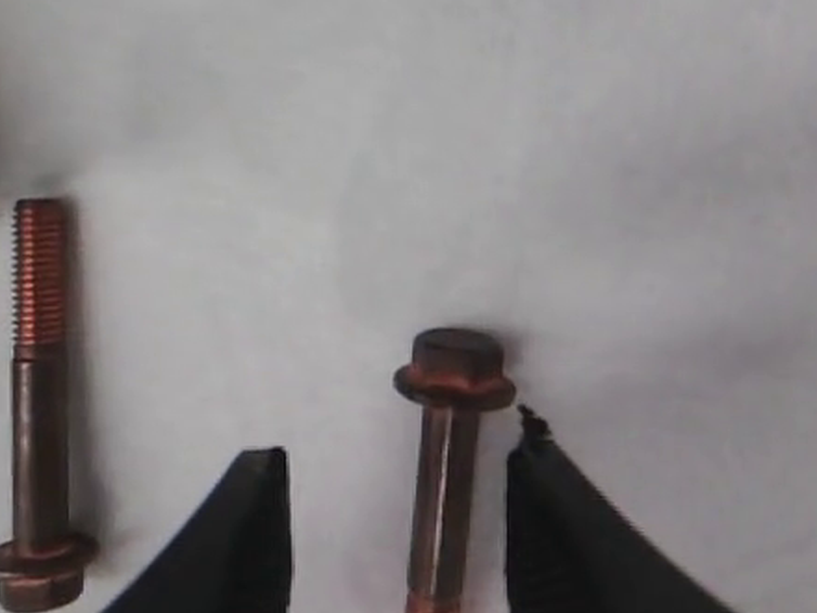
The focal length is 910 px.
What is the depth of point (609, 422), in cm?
16.4
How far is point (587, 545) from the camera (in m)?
0.089
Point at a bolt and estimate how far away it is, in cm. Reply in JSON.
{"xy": [36, 569], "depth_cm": 16.2}
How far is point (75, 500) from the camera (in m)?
0.178
